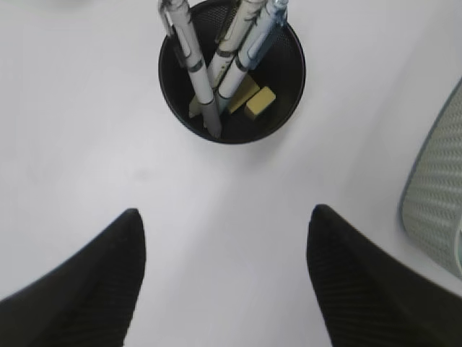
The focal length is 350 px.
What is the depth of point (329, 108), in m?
0.299
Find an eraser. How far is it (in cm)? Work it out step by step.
Position in the image: (265, 97)
Edges: (246, 115), (271, 90)
Size in the image = sqrt((271 - 246)^2 + (115 - 90)^2) = 35 px
Actual size: about 2.7 cm
Depth = focal length * actual size / size in the image = 350 * 2.7 / 35 = 27.0 cm
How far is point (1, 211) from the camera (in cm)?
29.0
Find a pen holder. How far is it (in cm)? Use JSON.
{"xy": [281, 71], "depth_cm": 23.4}
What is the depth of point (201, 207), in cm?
29.7
